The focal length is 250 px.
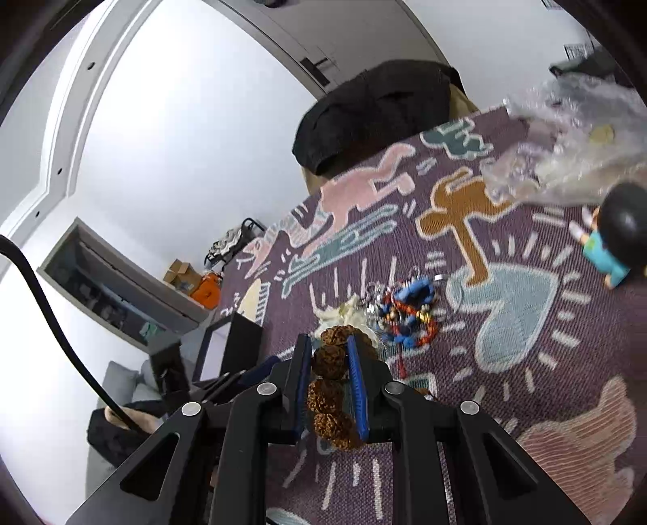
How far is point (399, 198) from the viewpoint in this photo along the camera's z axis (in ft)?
1.178

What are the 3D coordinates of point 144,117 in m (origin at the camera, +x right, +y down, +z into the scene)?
(-1.395, -1.222, 1.203)

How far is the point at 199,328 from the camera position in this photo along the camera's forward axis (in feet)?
8.898

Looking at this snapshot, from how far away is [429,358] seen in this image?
0.662ft

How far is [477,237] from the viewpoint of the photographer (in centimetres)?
23.1

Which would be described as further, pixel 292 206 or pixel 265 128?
pixel 292 206

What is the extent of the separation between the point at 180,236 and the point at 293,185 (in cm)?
125.4

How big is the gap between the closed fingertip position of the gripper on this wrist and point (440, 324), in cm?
13.4

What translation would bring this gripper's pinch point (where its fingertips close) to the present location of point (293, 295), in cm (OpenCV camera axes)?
(-5.5, -0.9, 26.8)

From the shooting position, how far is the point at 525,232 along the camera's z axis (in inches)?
7.54

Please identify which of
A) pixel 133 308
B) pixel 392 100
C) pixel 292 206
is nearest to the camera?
pixel 392 100

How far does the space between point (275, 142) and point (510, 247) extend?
167.8cm

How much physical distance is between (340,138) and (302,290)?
1.358 feet

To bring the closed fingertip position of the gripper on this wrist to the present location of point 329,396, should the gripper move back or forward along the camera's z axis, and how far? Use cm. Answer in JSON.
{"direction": "back", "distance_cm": 2.2}

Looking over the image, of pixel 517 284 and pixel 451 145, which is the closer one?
pixel 517 284

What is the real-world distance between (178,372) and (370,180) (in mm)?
412

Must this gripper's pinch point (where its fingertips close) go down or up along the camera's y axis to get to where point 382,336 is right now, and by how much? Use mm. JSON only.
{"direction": "down", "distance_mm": 21}

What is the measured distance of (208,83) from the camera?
44.52 inches

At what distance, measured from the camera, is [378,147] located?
22.10 inches

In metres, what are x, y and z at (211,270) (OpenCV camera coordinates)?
(-1.065, -0.068, 2.123)

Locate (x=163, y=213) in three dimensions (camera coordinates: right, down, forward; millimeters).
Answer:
(-1510, -599, 1875)

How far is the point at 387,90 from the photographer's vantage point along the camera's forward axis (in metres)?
0.457

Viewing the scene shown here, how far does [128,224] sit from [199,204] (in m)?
0.980

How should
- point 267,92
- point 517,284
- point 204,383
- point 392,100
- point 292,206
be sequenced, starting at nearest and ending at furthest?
point 517,284, point 204,383, point 392,100, point 267,92, point 292,206

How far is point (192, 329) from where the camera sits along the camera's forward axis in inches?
113.80

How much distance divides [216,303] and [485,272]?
2.823 meters

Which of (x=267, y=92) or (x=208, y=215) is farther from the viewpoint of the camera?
(x=208, y=215)
